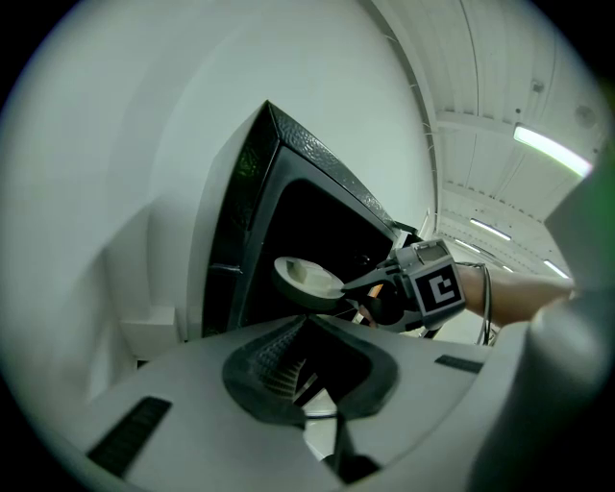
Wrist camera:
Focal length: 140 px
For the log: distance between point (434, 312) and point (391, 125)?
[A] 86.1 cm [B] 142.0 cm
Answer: B
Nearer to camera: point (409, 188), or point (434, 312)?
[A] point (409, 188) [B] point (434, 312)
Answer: B
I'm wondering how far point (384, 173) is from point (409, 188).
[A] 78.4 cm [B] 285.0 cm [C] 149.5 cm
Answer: A
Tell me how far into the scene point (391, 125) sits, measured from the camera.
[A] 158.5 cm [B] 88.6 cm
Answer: B
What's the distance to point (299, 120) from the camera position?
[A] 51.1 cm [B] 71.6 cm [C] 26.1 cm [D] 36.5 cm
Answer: A
